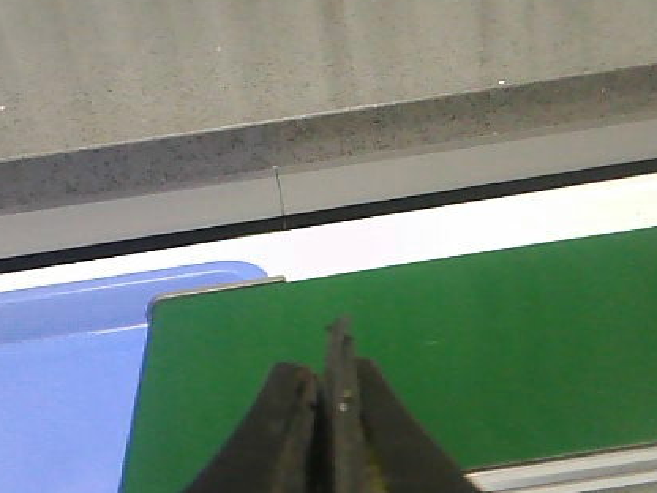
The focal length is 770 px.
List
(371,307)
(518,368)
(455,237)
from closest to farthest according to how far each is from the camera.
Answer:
(518,368) → (371,307) → (455,237)

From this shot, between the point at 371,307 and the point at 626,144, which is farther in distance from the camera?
the point at 626,144

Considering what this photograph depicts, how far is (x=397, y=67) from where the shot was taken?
25.24 inches

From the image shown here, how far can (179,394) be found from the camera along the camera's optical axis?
376 millimetres

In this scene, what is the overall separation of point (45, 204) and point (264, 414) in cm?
54.0

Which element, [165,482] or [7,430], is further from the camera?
[7,430]

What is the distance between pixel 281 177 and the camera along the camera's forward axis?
60.5 cm

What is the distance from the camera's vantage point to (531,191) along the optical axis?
63.5cm

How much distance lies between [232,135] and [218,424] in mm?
276

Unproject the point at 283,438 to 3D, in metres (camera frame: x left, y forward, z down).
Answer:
(0.005, 0.091, 0.022)

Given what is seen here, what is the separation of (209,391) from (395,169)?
293 mm

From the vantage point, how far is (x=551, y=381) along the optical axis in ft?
1.149

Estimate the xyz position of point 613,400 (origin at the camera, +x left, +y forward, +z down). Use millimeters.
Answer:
(-122, 336, 66)

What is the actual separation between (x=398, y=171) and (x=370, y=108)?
62 mm

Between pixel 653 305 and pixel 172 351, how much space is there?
0.796ft

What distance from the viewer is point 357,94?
599mm

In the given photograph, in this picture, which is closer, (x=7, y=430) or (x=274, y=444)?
(x=274, y=444)

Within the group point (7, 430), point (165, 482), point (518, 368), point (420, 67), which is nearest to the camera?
point (165, 482)

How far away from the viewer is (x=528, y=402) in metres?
0.342

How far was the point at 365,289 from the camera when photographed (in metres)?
0.428

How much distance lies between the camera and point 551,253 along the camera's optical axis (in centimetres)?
43.3

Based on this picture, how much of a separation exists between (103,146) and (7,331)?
0.148 metres

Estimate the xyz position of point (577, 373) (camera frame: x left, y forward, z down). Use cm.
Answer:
(-11.2, 35.3, 5.7)
